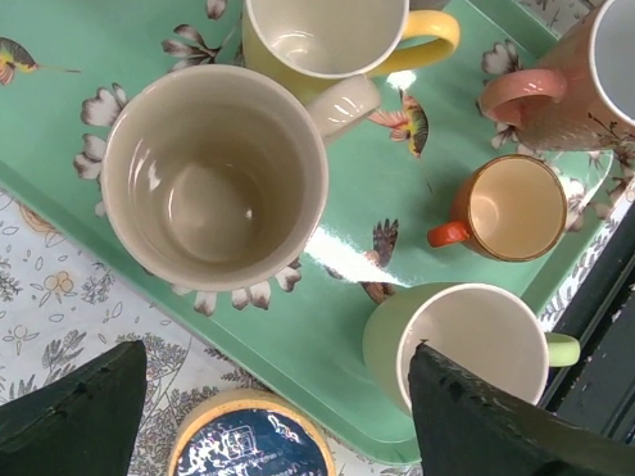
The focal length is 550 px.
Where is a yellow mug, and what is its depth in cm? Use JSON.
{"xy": [326, 21], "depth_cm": 33.7}
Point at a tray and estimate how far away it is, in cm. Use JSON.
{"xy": [118, 27], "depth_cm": 35.4}
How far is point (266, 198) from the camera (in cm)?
34.5
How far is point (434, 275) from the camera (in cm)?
38.4
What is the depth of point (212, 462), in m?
0.330
